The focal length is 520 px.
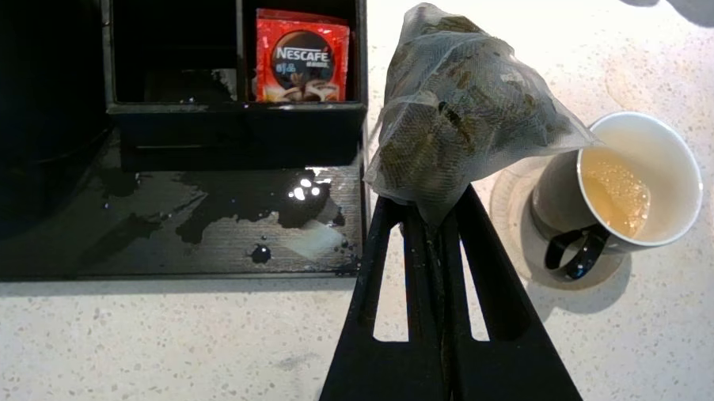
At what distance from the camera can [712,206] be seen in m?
0.431

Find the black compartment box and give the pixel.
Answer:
[230,53]

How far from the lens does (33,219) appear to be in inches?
14.07

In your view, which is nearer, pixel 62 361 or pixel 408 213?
pixel 408 213

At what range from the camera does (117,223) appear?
0.364m

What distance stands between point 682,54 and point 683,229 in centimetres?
24.3

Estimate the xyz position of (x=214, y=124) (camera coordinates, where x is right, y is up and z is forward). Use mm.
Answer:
(-94, 50, 347)

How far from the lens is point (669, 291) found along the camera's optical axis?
1.342ft

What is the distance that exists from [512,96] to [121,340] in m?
0.328

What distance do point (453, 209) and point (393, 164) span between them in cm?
1.8

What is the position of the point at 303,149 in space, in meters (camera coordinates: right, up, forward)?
(-0.040, 0.039, 0.390)

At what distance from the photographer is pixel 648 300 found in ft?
1.329

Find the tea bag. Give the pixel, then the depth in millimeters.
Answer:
(455,120), 111 millimeters

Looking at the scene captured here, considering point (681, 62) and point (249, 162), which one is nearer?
point (249, 162)

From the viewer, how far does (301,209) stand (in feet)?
1.259

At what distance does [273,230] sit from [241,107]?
3.68 inches

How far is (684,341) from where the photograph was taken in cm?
40.0

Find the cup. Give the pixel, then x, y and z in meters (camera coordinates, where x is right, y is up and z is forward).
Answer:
(619,187), at (0.193, 0.009, 0.369)

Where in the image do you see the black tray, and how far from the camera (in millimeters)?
(112,233), 362 millimeters

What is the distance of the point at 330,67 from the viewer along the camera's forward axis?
0.370 meters

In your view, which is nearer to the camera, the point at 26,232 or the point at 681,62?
the point at 26,232
